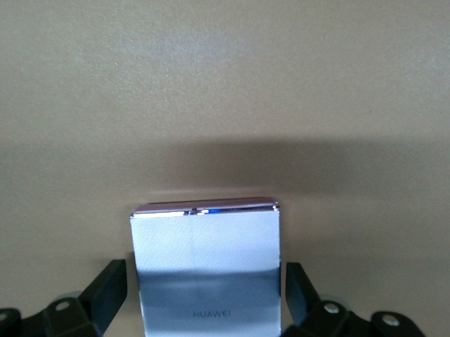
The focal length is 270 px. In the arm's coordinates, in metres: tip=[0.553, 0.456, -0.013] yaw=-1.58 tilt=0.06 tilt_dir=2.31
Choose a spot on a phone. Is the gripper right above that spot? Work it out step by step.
Phone: at (207, 254)
Going straight down, the gripper lands at: (208, 268)
Gap right in the image ≈ 0.002 m
Gap up in the image ≈ 0.022 m
Image right, in the arm's axes = (cos(yaw), sin(yaw)) = (cos(-1.58), sin(-1.58)) = (-0.009, -1.000)
Image up, in the arm's axes = (-sin(yaw), cos(yaw)) = (1.000, -0.009)
Move = gap right * image right + gap up * image up = 0.002 * (-0.009, -1.000) + 0.022 * (1.000, -0.009) = (0.022, -0.002) m
New position = tip + move = (0.553, 0.456) + (0.022, -0.002) = (0.575, 0.454) m
Distance to move = sqrt(0.022^2 + (-0.002)^2) = 0.022 m
Lined up (within 0.02 m)? 0.022 >= 0.02, so no
